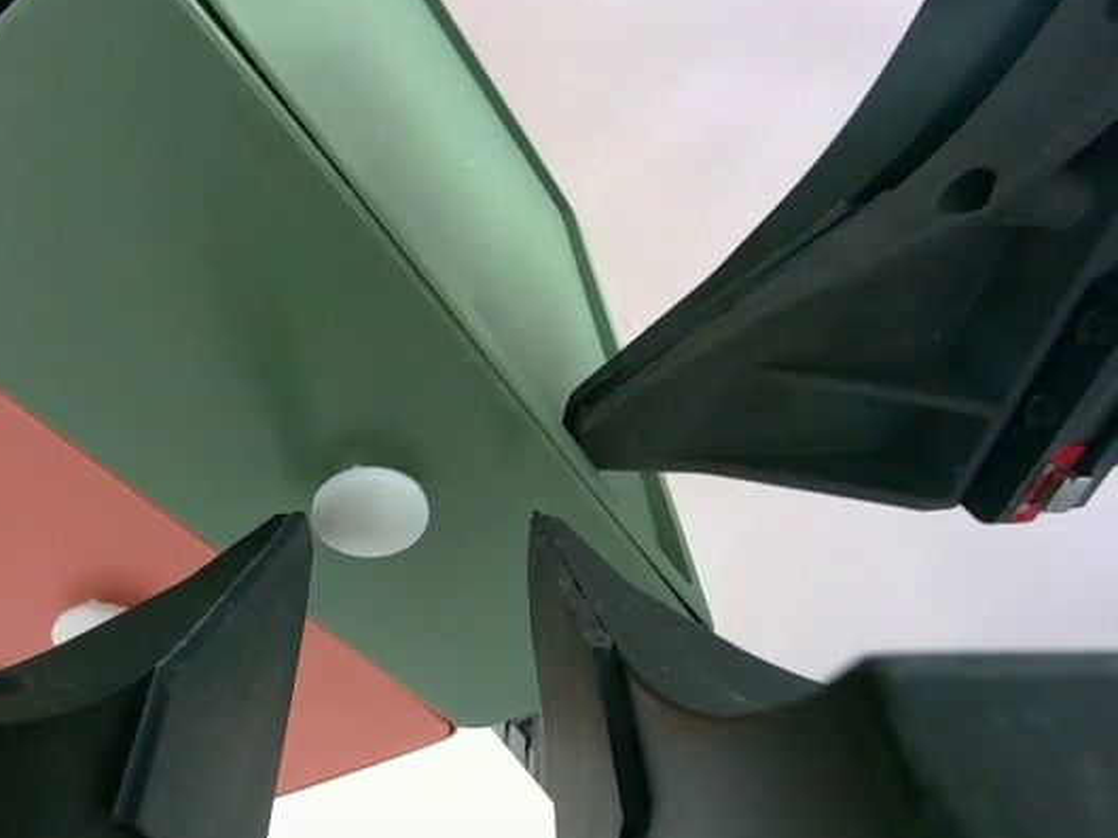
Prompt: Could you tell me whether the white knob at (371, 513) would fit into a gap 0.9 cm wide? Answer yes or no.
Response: no

